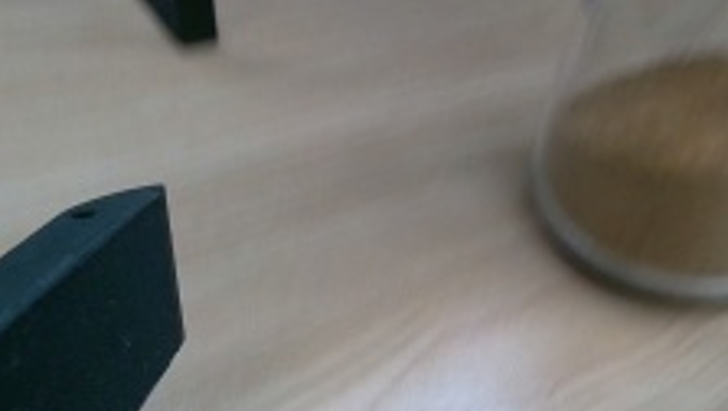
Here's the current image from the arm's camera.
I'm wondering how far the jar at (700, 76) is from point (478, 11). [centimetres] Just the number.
19.7

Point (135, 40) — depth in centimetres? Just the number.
30.4

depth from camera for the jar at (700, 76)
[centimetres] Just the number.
16.3

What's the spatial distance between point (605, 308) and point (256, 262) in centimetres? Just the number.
9.7

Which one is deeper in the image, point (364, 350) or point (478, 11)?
point (478, 11)

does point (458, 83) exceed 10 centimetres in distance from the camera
yes

